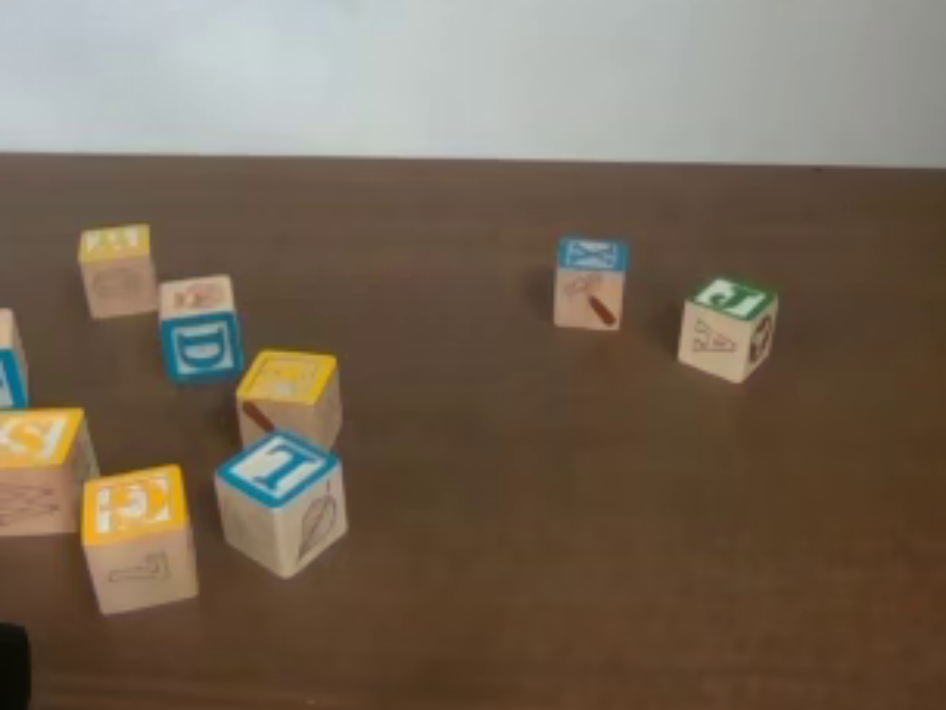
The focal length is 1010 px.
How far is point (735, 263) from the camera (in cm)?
52.1
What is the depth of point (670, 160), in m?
0.64
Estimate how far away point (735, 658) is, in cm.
30.4
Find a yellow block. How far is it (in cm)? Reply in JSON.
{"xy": [135, 502], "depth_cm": 31.5}
